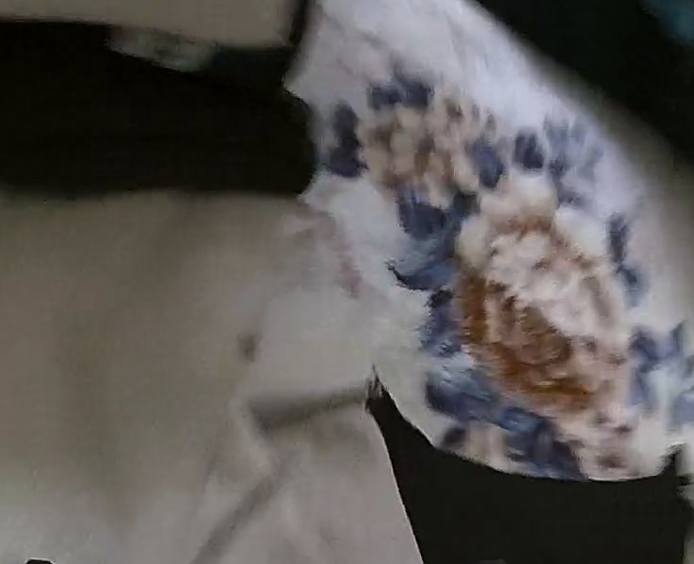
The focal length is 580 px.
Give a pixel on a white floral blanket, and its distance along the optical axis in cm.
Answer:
[531,276], 23.4 cm

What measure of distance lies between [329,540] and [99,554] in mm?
67

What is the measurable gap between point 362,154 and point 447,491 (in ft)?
0.41

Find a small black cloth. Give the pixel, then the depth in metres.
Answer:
[550,549], 0.191 metres

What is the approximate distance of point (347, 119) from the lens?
0.22 meters

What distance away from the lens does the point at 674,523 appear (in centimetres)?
22.7

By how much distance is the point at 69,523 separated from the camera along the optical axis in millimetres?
128

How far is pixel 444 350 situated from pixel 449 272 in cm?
3.1

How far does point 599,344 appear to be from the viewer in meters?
0.24

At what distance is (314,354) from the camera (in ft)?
0.58

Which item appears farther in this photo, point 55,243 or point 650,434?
point 650,434

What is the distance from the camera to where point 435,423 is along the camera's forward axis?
18.9cm

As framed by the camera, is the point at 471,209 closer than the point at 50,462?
No

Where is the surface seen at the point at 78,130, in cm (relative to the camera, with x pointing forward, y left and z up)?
(16.8, 8.3, 5.2)

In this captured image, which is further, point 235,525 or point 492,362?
point 492,362

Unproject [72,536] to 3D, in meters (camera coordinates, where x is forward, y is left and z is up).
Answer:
(0.127, 0.071, -0.065)

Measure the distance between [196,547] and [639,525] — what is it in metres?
0.19

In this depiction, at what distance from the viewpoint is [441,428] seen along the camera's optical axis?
0.19m

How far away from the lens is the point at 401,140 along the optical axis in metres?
0.23
